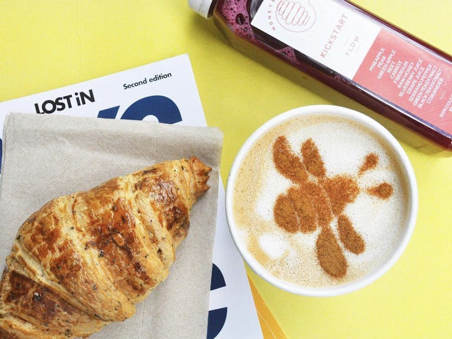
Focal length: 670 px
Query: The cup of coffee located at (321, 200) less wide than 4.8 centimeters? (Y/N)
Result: N.
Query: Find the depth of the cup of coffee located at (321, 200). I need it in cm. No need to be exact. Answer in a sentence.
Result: The camera is separated from the cup of coffee located at (321, 200) by 31 centimeters.
